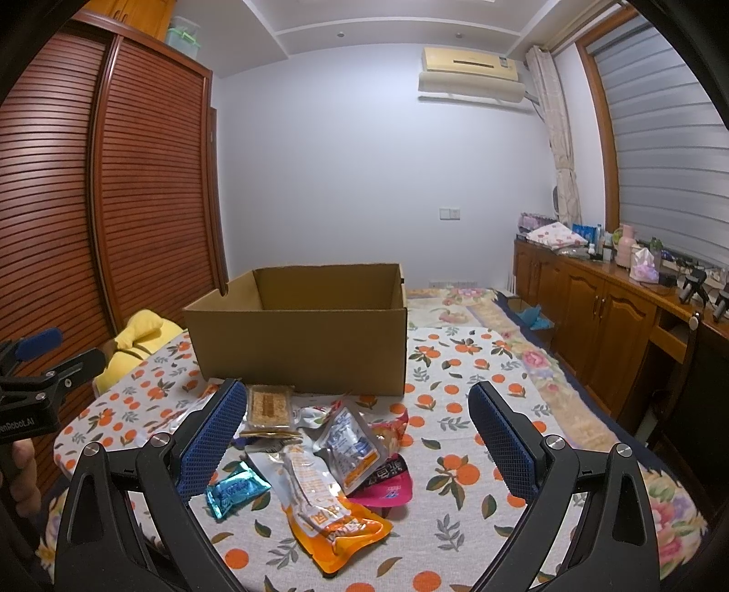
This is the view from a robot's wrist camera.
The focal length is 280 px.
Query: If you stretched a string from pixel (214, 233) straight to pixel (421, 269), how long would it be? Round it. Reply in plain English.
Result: Estimated: 1.6 metres.
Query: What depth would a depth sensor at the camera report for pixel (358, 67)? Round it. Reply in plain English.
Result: 1.7 metres from the camera.
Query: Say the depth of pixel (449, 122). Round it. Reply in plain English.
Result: Its depth is about 1.8 metres.
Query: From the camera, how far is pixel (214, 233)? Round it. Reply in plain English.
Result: The camera is 1.3 metres from pixel (214, 233).
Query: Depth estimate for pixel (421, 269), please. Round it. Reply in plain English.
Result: The camera is 2.3 metres from pixel (421, 269).
